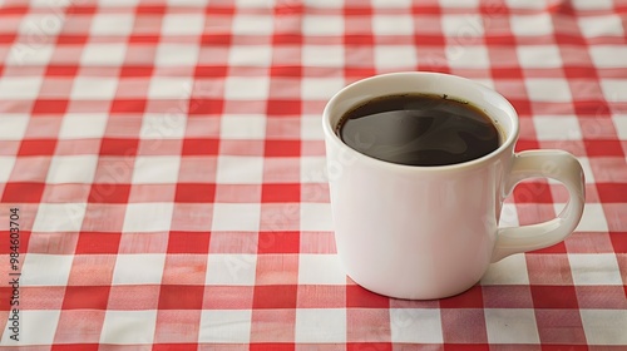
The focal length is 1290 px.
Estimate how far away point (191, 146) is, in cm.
69.0
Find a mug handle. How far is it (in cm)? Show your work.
Location: (554, 226)
Endpoints: (519, 252), (564, 152)
Size in pixels = sqrt((564 - 519)^2 + (252 - 152)^2) = 110 px
Real size ≈ 4.8 cm
Depth = focal length * real size / size in pixels = 1290 * 4.8 / 110 = 56.3 cm
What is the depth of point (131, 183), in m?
0.66
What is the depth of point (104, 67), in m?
0.77
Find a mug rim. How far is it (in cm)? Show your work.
Location: (410, 167)
Endpoints: (322, 117), (518, 127)
Size in pixels = sqrt((518 - 322)^2 + (127 - 117)^2) = 196 px
Real size ≈ 8.4 cm
Depth = focal length * real size / size in pixels = 1290 * 8.4 / 196 = 55.3 cm
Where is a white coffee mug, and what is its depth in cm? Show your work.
Location: (435, 199)
Endpoints: (332, 202), (583, 192)
Size in pixels = sqrt((583 - 332)^2 + (202 - 192)^2) = 251 px
Real size ≈ 10.8 cm
Depth = focal length * real size / size in pixels = 1290 * 10.8 / 251 = 55.5 cm
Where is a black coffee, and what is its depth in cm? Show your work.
Location: (419, 129)
Endpoints: (339, 127), (498, 134)
Size in pixels = sqrt((498 - 339)^2 + (134 - 127)^2) = 159 px
Real size ≈ 7.0 cm
Depth = focal length * real size / size in pixels = 1290 * 7.0 / 159 = 56.8 cm
